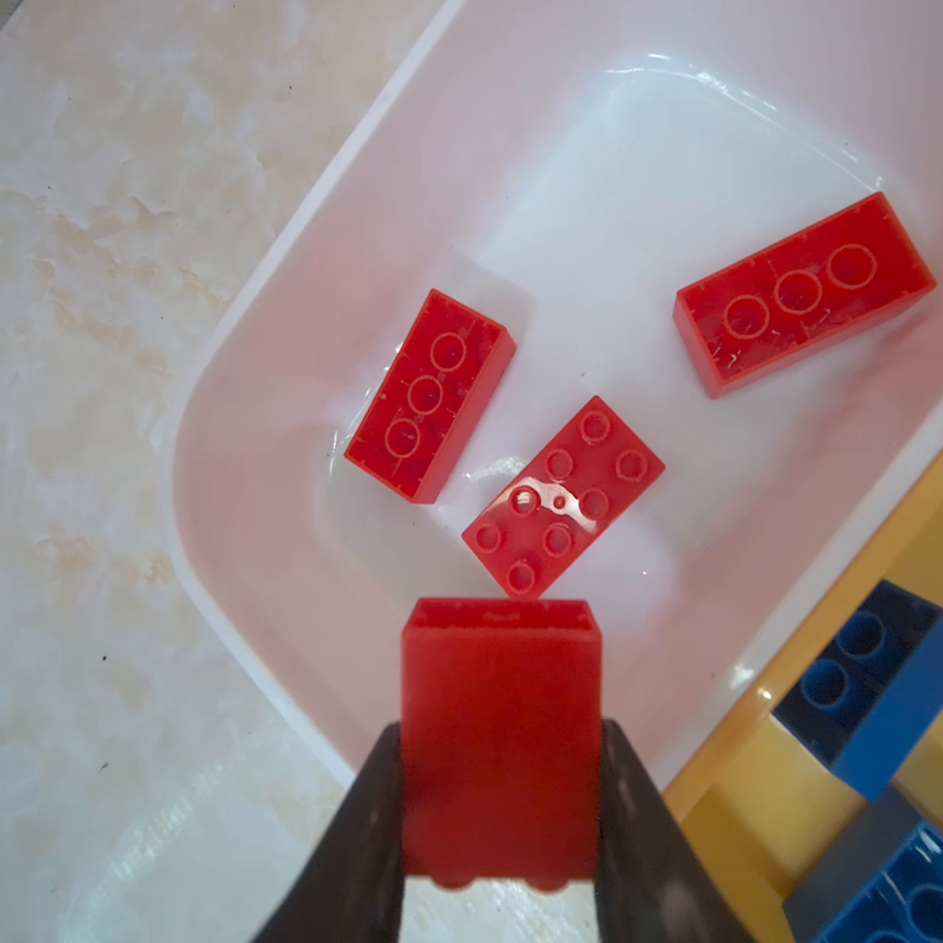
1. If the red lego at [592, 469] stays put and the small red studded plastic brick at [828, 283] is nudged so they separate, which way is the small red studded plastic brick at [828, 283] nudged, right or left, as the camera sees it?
Right
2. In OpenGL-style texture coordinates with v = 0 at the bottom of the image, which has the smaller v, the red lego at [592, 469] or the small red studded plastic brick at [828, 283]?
The red lego
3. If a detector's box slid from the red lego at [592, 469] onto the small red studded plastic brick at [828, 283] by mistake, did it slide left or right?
Right
